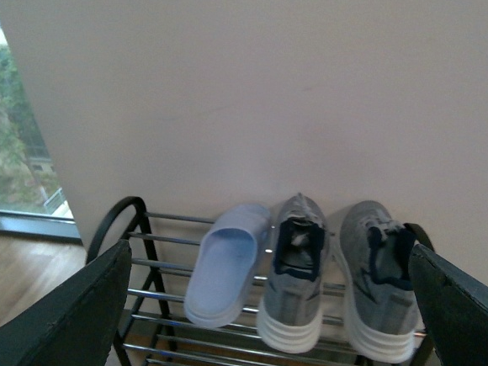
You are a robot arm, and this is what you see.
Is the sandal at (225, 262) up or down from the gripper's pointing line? down
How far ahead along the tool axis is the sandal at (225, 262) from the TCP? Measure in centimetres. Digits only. 29.4
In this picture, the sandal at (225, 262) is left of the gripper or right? left
